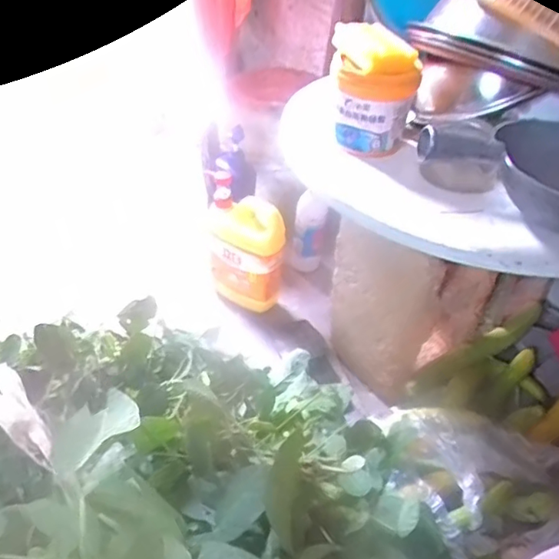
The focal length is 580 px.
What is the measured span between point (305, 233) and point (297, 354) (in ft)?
1.19

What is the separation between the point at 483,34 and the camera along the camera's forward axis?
2.942ft

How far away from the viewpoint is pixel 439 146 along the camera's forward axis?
2.149ft

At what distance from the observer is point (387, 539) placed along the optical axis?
672mm

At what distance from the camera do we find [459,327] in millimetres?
1005

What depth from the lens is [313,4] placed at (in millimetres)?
1876

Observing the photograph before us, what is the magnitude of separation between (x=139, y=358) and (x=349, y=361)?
1.272ft

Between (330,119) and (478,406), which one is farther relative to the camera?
(478,406)

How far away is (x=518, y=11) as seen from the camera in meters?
0.82

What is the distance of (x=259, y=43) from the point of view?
6.906ft

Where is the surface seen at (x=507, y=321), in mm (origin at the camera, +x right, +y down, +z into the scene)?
(433, 79, 1100)

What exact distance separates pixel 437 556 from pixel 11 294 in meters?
0.79

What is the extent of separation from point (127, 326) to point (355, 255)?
40.3 centimetres

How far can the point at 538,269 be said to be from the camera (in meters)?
0.66

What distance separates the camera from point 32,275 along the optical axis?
1094 mm

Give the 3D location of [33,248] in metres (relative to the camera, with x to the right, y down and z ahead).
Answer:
(-0.531, -0.067, 1.252)

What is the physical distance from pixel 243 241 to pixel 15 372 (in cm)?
51.0

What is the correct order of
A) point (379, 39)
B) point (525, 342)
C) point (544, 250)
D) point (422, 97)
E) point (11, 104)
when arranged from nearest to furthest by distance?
point (544, 250), point (379, 39), point (422, 97), point (525, 342), point (11, 104)

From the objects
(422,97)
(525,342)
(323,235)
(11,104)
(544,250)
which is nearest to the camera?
(544,250)

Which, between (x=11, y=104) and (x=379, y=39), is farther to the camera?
(x=11, y=104)

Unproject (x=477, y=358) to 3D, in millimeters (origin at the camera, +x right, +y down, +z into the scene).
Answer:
(336, 135, 982)

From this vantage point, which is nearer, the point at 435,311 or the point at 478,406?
the point at 435,311

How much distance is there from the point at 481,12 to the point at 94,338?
76.2 cm
